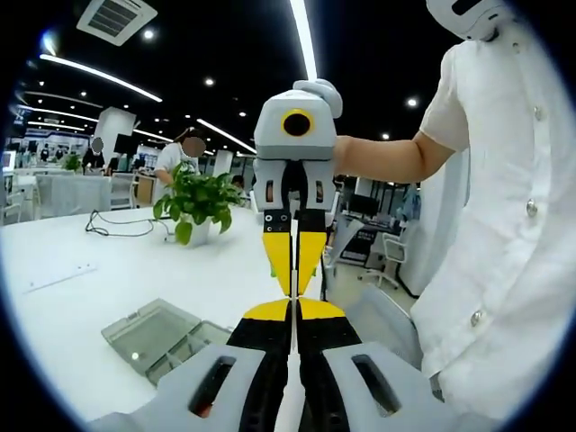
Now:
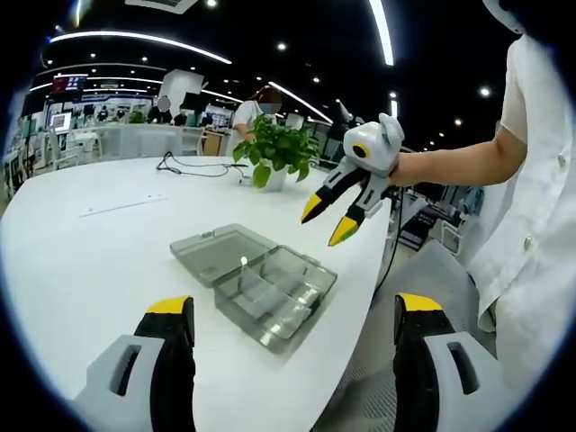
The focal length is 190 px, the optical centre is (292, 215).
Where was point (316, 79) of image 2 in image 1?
[242, 113]
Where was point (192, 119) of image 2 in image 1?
[123, 163]
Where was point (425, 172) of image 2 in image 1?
moved
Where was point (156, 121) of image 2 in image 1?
[90, 165]
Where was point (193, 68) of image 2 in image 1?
[126, 107]
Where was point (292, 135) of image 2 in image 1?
[210, 185]
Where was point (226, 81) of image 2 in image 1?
[157, 120]
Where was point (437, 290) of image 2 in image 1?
[379, 340]
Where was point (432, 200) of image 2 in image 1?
[369, 215]
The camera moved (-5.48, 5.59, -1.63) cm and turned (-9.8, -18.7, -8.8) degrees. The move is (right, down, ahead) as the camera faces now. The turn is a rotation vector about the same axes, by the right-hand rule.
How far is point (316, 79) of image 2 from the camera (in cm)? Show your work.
Same point in image 1: (242, 113)
Lens distortion: too large to triangulate
Estimated depth: about 368.2 cm
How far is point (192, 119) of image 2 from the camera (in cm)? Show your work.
Same point in image 1: (123, 163)
Lens distortion: too large to triangulate
Estimated depth: about 296.7 cm
